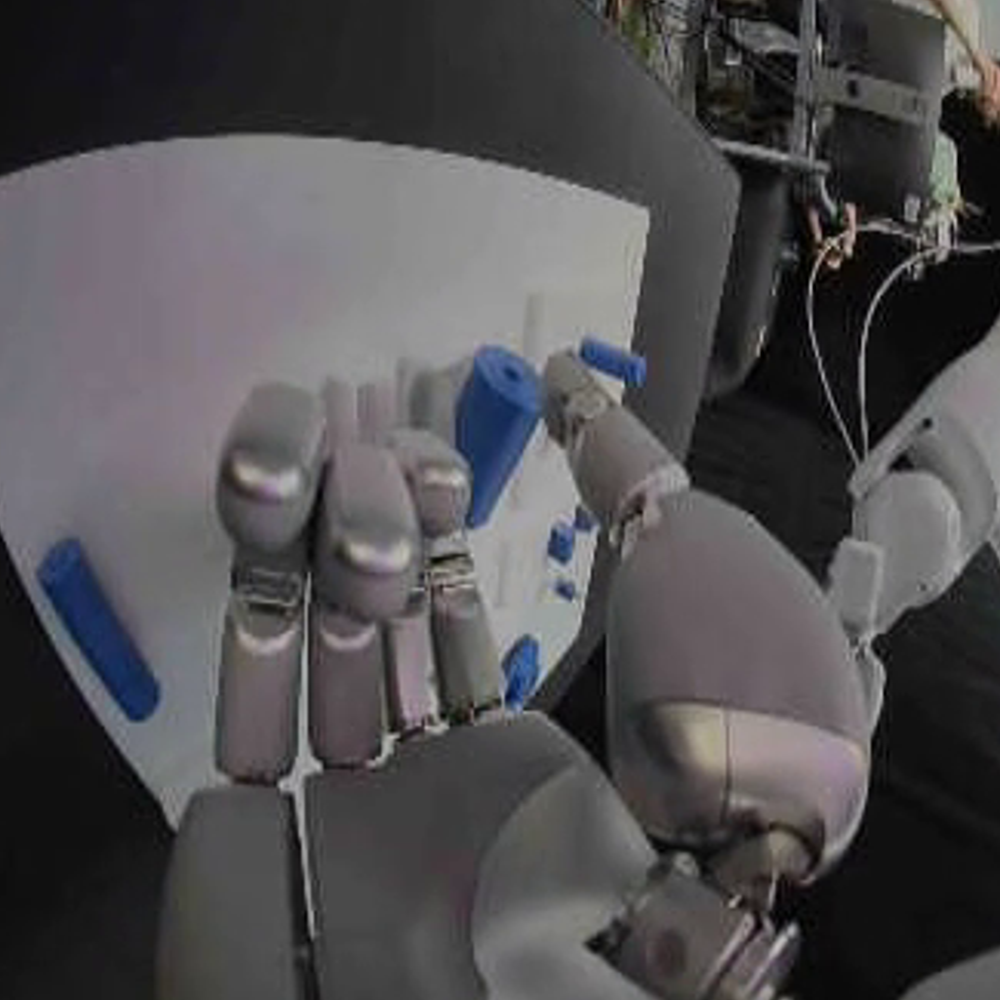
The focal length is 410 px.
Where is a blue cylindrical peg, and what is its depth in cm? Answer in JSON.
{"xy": [496, 429], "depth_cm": 16.2}
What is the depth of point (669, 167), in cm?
30.7
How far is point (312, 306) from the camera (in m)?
0.122
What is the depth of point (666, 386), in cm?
47.4
